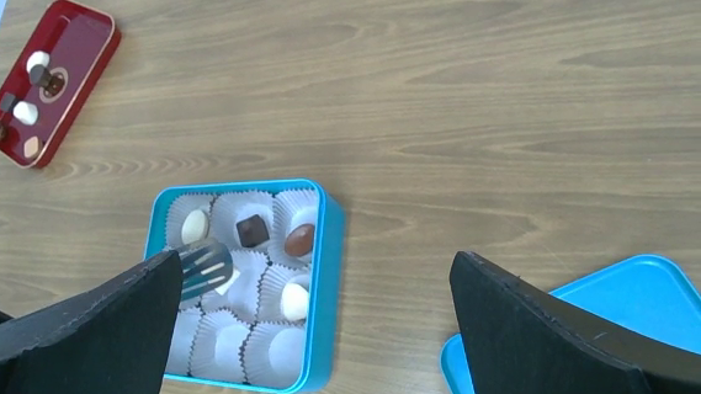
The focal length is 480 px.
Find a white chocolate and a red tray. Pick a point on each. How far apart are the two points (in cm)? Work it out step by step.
White chocolate: at (26, 112), depth ~ 67.4 cm
Red tray: at (80, 37), depth ~ 69.1 cm
Gap in the image plane ~ 13.3 cm
Depth gap = 69.1 - 67.4 = 1.7 cm
Total distance = sqrt(gap in the image plane**2 + depth gap**2) = sqrt(13.3**2 + 1.7**2) = 13.4 cm
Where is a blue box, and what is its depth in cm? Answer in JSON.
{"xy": [329, 228], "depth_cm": 42.6}
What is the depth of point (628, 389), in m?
0.067
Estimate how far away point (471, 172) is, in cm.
42.4
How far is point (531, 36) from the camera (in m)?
0.431
